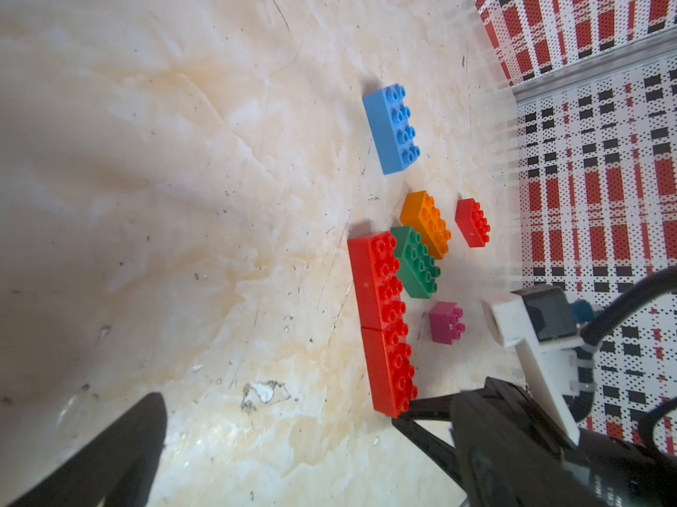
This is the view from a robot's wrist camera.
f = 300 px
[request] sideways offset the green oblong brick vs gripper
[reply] Right: 92 millimetres
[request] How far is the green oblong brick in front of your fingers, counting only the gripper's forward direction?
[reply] Approximately 153 millimetres
